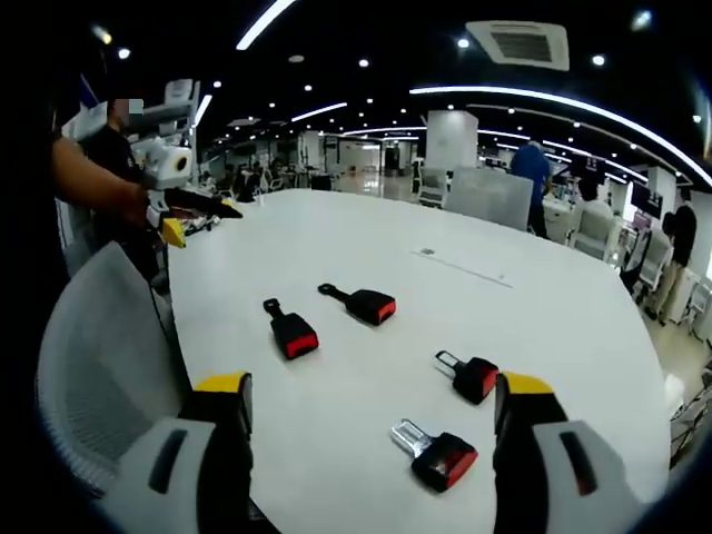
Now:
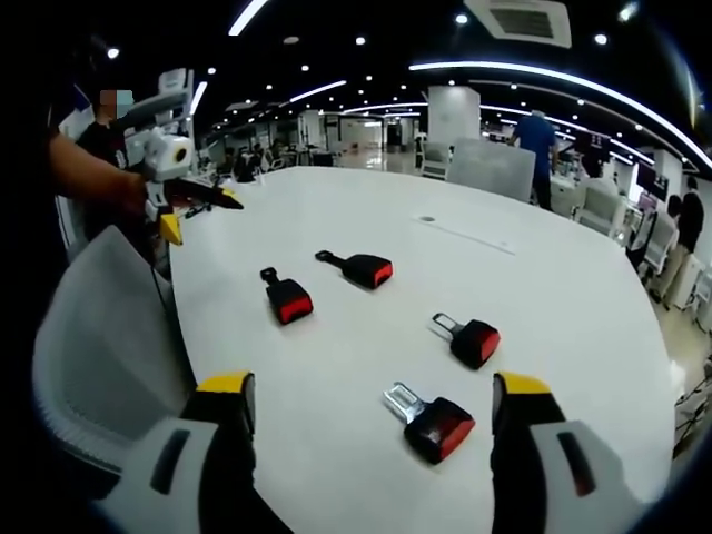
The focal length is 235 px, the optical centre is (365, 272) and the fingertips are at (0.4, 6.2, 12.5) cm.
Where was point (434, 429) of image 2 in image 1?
[441, 462]
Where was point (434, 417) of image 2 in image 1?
[441, 451]
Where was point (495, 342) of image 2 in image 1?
[495, 378]
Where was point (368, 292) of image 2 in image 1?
[372, 328]
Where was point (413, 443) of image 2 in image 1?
[420, 474]
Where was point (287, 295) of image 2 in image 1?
[292, 330]
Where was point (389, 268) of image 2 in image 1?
[393, 305]
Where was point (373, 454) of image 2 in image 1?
[382, 485]
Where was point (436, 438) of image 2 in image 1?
[443, 470]
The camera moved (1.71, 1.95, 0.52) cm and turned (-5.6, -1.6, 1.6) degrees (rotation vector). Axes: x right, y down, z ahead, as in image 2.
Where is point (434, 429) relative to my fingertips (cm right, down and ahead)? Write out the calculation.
Same point in image 1: (441, 462)
Lens distortion: too large to triangulate
Depth by eye ~ 14.8 cm
Right of the camera ~ 5.4 cm
Down from the camera ~ 12.4 cm
From the fingertips = (right, down, depth) - fingertips = (5.4, 12.4, 14.8) - (0.4, 6.2, 12.5) = (5.0, 6.2, 2.3) cm
Would the fingertips close on that exact spot? no
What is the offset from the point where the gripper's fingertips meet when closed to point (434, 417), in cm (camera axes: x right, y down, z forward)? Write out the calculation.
Same point in image 1: (441, 451)
Lens distortion: too large to triangulate
Depth by eye ~ 15.7 cm
Right of the camera ~ 5.6 cm
Down from the camera ~ 11.7 cm
From the fingertips = (right, down, depth) - fingertips = (5.6, 11.7, 15.7) - (0.4, 6.2, 12.5) = (5.2, 5.5, 3.2) cm
Would the fingertips close on that exact spot? no
